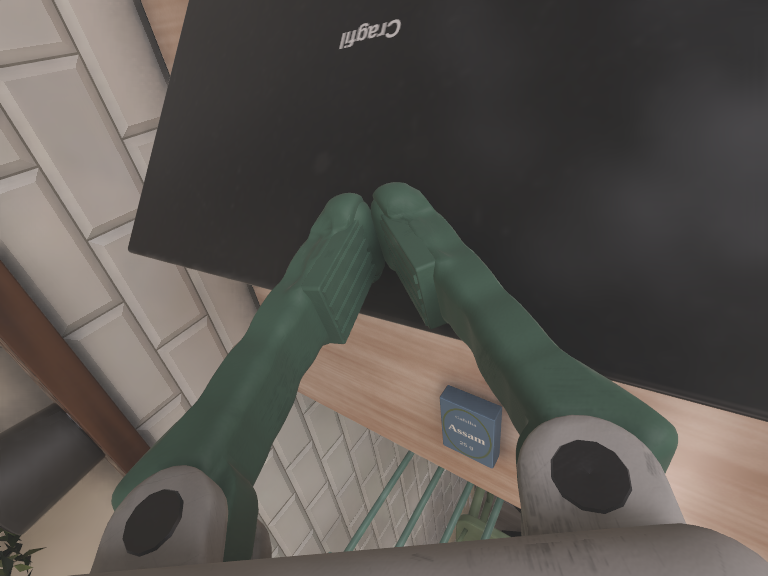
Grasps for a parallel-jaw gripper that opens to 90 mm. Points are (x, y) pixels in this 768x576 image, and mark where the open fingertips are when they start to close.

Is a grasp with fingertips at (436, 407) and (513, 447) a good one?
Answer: Yes

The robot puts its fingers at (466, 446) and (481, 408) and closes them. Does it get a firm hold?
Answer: No

